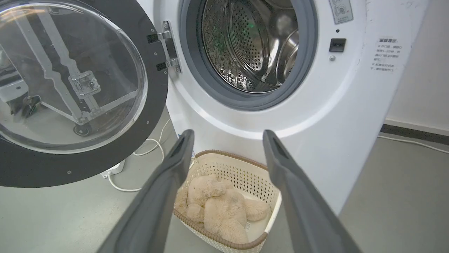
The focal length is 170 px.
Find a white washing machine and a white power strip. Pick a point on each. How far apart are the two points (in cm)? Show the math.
White washing machine: pixel (286, 66), depth ≈ 71.9 cm
White power strip: pixel (117, 170), depth ≈ 78.3 cm
Difference across the image ≈ 87.4 cm
Depth difference = 78.3 - 71.9 = 6.4 cm
Straight-line distance = sqrt(difference across the image^2 + depth difference^2) = sqrt(87.4^2 + 6.4^2) = 87.6 cm
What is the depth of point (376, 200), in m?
0.527
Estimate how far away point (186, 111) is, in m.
0.601
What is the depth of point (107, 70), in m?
0.410
